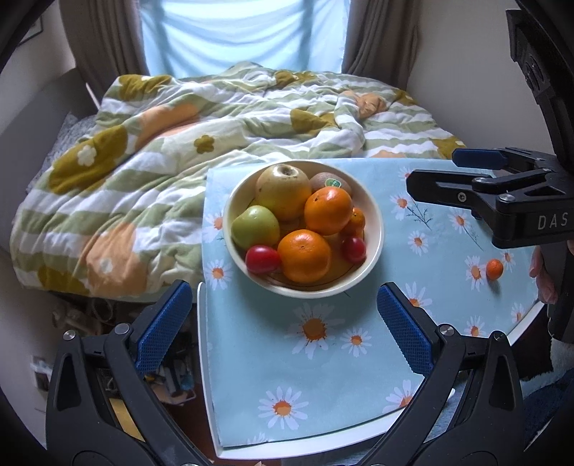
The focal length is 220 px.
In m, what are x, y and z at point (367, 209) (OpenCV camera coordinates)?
(0.112, -0.013, 0.287)

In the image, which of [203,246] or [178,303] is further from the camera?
[203,246]

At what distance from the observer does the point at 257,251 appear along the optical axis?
0.713 ft

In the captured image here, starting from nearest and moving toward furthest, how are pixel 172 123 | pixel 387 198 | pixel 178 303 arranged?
pixel 178 303, pixel 387 198, pixel 172 123

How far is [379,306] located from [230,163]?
0.59m

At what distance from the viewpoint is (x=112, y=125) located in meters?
0.62

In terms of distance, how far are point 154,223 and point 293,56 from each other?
1.35 meters

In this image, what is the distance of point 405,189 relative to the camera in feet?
1.14

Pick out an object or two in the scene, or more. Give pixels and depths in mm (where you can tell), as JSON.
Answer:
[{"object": "cream bowl", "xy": [373, 229], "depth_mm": 269}, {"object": "small mandarin", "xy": [494, 269]}, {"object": "daisy-print tablecloth", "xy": [305, 376], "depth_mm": 192}, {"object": "green apple", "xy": [255, 226], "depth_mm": 232}, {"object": "flowered quilt", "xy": [179, 161], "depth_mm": 607}, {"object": "yellow pear", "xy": [283, 190], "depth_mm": 252}]

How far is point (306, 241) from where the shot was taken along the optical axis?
0.22 metres

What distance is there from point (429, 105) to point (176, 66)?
162.0cm

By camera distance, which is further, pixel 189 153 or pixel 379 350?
pixel 189 153

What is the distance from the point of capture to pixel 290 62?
1.21 m

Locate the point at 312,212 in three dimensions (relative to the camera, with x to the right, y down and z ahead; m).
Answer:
(0.029, -0.007, 0.238)

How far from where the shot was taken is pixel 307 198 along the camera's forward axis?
0.869ft

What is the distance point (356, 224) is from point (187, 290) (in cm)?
21.2

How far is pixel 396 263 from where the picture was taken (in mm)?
270

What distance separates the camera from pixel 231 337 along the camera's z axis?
21.3cm
